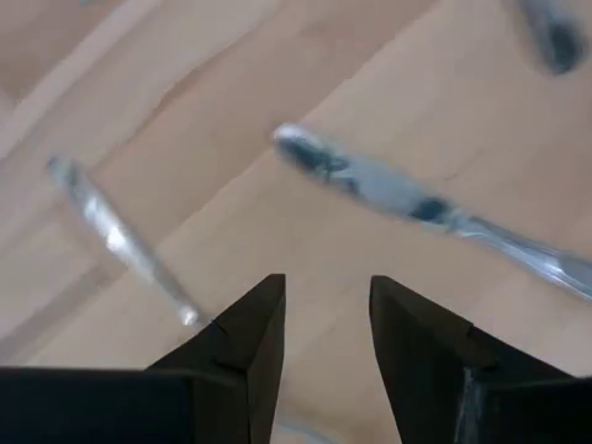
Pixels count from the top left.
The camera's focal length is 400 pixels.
Estimate the real-world distance between the knife at pixel x=423, y=211 and the spot at x=382, y=119. In centimetres, please. Round it. Around 5 cm.
Compute the depth of the knife at pixel x=423, y=211 in camera coordinates. In centimetres, please. Round it. It's about 21 cm away.
The spot at x=143, y=244 is less than 30 cm from camera, true? Yes
distance from camera to the spot at x=357, y=131? In centimetres, please. Round it. It's 20 cm away.
Say the depth of the spot at x=195, y=239. In centimetres, please. Round it. Approximately 20 cm.
camera to the spot at x=283, y=24 distance pls
In centimetres, please. Round it. Roughly 19 cm.
